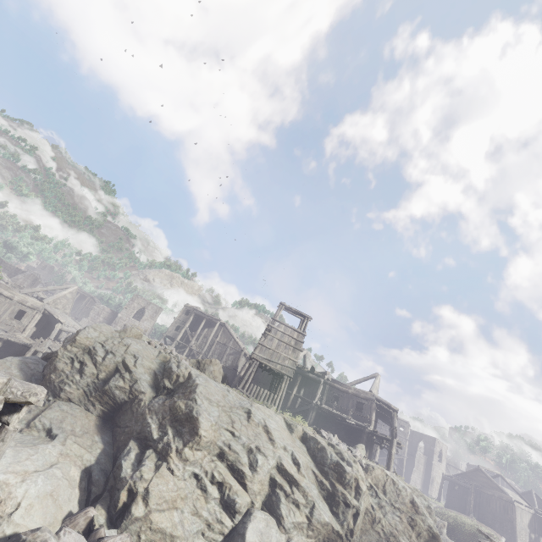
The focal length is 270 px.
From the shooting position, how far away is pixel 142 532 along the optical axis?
351 inches

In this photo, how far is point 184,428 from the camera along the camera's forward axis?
38.0 ft

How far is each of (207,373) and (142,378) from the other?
21.3ft

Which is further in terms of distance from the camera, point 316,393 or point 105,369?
point 316,393

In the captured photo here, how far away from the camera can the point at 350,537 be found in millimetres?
13211

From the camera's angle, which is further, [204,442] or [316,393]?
[316,393]

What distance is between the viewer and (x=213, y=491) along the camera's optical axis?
10.9m

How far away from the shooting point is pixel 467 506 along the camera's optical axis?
4209 centimetres

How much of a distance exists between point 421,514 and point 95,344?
2020 cm

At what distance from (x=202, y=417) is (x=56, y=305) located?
25.9 meters

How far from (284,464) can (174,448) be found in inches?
204

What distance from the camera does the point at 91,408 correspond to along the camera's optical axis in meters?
13.2

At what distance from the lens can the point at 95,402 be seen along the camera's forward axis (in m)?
13.2

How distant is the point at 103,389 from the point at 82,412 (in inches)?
51.4

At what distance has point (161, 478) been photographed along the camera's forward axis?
10070 mm

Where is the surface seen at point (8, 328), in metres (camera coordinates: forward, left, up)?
(23.95, 23.24, -5.05)

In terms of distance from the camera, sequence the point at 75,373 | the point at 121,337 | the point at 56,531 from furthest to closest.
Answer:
the point at 121,337 > the point at 75,373 > the point at 56,531

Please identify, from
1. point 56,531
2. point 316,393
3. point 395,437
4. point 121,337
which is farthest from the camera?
point 316,393

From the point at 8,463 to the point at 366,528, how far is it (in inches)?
629

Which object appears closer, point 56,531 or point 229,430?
point 56,531

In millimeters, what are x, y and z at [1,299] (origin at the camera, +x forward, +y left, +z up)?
(24422, 24307, -2557)

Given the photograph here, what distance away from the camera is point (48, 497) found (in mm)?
8812

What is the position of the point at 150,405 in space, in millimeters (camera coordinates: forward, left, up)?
(12695, 5653, -6288)
